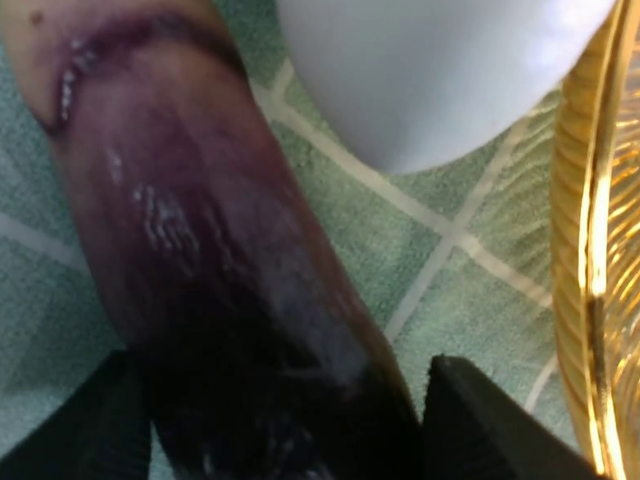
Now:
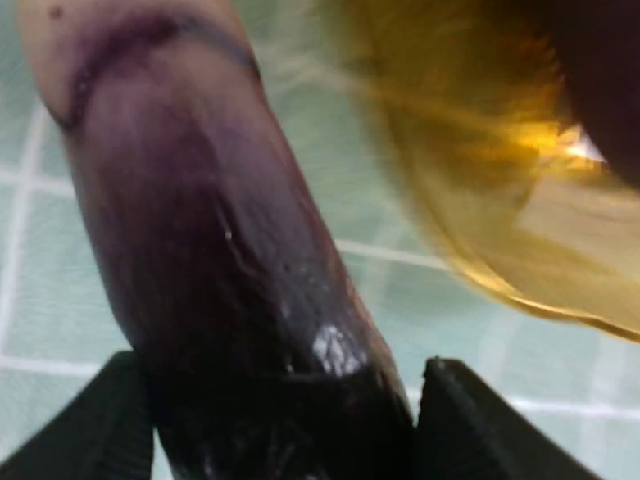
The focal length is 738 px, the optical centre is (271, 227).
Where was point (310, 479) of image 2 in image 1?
moved
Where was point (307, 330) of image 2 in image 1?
moved
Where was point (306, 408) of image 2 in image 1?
moved
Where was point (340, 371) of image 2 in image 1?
moved
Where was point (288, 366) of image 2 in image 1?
moved
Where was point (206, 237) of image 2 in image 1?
moved
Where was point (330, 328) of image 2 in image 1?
moved
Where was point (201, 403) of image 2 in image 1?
moved
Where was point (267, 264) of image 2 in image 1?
moved
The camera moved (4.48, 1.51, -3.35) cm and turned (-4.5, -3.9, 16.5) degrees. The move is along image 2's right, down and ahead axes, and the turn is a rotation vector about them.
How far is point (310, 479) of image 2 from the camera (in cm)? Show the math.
Same point in image 1: it moved, so can't triangulate
Depth ≈ 9.9 cm
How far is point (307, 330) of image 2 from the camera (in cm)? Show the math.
Same point in image 1: it moved, so can't triangulate
Depth ≈ 9.9 cm
